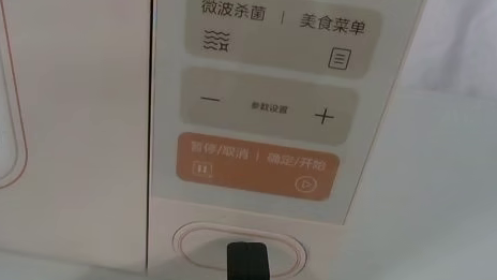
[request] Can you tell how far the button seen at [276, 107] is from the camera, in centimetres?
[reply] ~14.1 cm
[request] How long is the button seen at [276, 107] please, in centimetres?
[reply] ~5.8 cm
